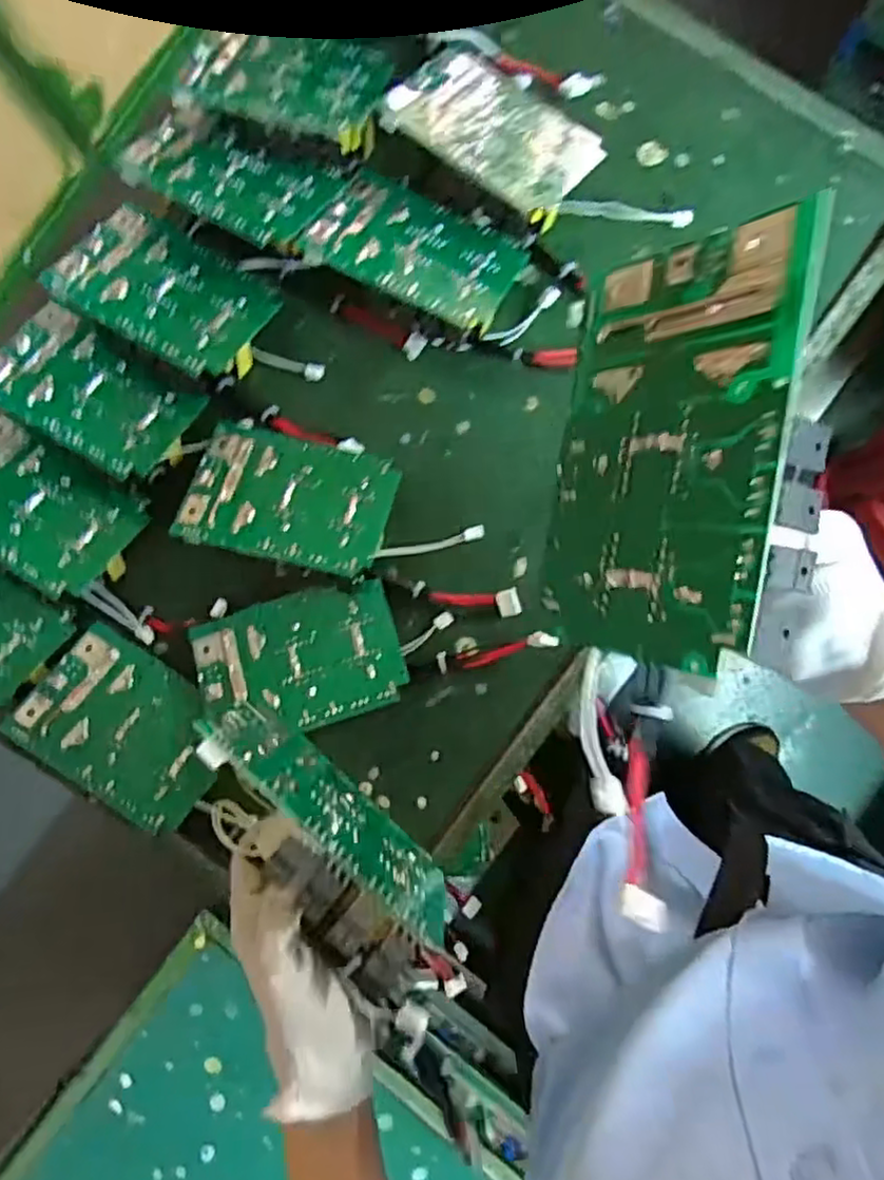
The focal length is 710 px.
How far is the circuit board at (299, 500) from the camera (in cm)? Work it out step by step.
Endpoints: (192, 478), (387, 523)
Physical size: about 16.5 cm
Apparent size = sqrt((387 - 192)^2 + (523 - 478)^2) = 200 px
Distance = focal length * physical size / apparent size = 710 * 16.5 / 200 = 58.6 cm
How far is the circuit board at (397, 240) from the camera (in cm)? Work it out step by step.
Endpoints: (324, 208), (509, 291)
Physical size: about 17.0 cm
Apparent size = sqrt((509 - 324)^2 + (291 - 208)^2) = 203 px
Distance = focal length * physical size / apparent size = 710 * 17.0 / 203 = 59.5 cm
